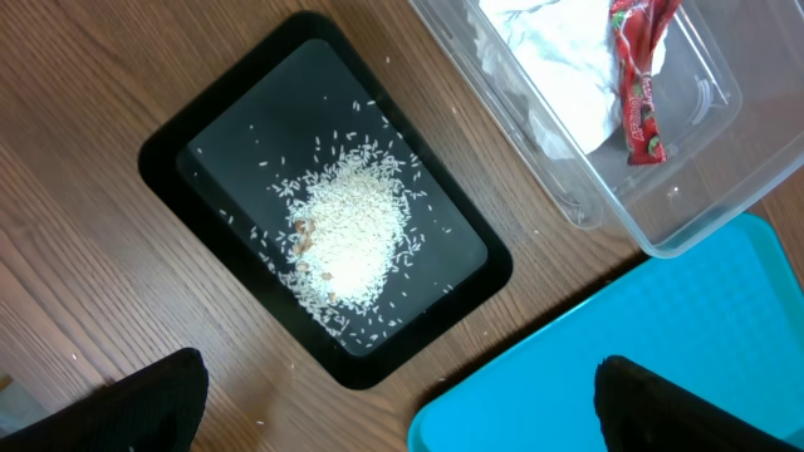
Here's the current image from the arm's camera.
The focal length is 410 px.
Question: Whats the length of the black tray
[millimeters] Format: JSON
Answer: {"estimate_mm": 295}

Question: The black tray — depth? [millimeters] Format: JSON
Answer: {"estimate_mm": 342}

Question: Give me the width of the black tray, please. [millimeters] Format: JSON
Answer: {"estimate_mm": 206}

